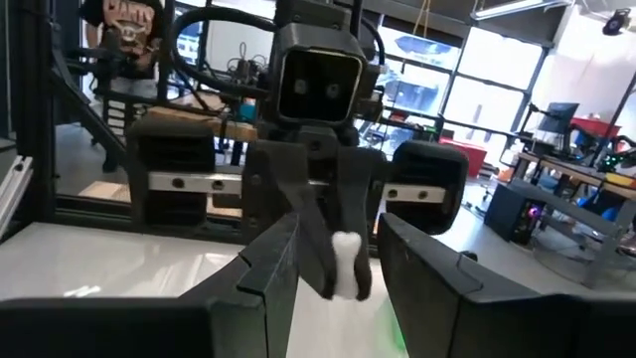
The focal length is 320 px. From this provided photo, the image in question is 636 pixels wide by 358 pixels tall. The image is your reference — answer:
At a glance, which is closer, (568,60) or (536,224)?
(536,224)

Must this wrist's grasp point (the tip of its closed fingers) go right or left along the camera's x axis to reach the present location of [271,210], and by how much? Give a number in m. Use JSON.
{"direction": "left", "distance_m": 0.033}

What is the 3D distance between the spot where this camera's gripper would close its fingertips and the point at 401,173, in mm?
97

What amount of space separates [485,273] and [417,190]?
0.128 meters

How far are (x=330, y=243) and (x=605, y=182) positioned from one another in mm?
3328

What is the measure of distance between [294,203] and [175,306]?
0.350 ft

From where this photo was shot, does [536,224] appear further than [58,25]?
Yes

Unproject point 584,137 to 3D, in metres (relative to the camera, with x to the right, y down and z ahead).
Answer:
(2.676, -0.385, 3.184)

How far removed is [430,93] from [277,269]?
4788 mm

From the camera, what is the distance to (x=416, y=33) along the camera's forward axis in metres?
4.270

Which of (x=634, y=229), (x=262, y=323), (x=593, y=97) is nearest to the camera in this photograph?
(x=262, y=323)

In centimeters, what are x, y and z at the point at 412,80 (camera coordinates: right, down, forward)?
(131.7, -131.1, 439.3)

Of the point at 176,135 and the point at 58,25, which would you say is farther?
the point at 58,25

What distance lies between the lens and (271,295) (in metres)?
0.063

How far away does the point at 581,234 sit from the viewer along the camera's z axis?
305.1 centimetres

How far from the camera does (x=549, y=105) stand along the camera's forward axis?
353.3 cm

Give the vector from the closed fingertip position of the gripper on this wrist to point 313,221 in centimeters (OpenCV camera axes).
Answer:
(-1.2, 0.0, 2.3)

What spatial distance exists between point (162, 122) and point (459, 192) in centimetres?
16.9

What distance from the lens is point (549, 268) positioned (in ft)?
8.961

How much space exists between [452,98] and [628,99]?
5.881ft

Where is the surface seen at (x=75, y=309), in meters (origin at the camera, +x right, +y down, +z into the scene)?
(-0.025, 0.014, 0.034)

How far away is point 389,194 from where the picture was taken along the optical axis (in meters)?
0.194

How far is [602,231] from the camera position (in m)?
2.588

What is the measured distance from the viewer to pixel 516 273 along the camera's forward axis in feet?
8.218

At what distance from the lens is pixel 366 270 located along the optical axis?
0.117 meters

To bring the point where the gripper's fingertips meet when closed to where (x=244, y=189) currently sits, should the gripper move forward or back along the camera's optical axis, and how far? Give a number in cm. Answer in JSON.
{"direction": "forward", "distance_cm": 5.3}

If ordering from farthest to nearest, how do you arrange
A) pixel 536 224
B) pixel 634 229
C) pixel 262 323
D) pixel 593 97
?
1. pixel 593 97
2. pixel 536 224
3. pixel 634 229
4. pixel 262 323
